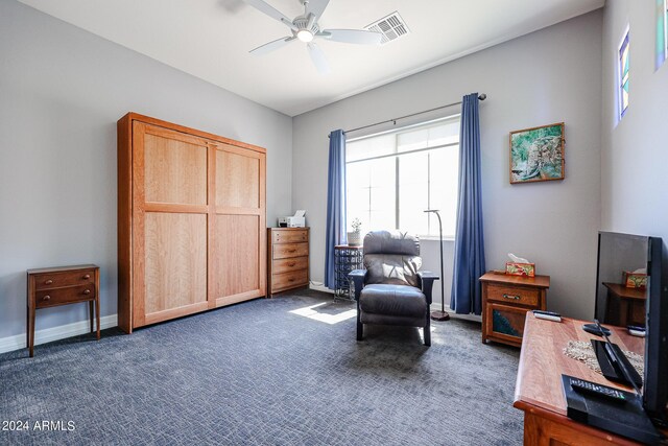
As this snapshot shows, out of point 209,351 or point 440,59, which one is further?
point 440,59

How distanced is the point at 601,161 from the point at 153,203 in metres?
4.25

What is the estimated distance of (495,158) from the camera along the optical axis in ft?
9.59

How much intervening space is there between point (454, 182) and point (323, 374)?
255 cm

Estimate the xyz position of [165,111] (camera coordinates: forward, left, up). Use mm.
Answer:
(3322, 2056, 1362)

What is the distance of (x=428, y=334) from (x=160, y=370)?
2153mm

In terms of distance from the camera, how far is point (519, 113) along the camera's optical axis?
2.78 metres

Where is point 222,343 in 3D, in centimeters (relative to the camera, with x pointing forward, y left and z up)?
(248, 101, -109)

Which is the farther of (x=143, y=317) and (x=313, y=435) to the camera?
(x=143, y=317)

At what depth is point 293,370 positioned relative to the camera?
2.02m

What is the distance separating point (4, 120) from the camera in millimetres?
2334

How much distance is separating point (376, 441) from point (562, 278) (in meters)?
2.36

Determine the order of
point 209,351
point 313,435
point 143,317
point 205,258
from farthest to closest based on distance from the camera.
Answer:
point 205,258 → point 143,317 → point 209,351 → point 313,435

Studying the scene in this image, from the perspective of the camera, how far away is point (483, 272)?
2889 millimetres

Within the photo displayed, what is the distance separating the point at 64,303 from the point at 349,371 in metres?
2.48

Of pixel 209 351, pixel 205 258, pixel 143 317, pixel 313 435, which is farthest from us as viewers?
pixel 205 258

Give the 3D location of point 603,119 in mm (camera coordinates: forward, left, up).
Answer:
(2344, -2322, 889)

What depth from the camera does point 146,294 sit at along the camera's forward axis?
2.77 meters

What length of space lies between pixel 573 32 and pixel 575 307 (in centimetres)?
254

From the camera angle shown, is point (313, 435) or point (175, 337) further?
point (175, 337)

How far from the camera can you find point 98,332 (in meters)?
2.51

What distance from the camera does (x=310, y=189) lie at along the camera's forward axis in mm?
4648

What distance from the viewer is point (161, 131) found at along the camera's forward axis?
9.41 ft
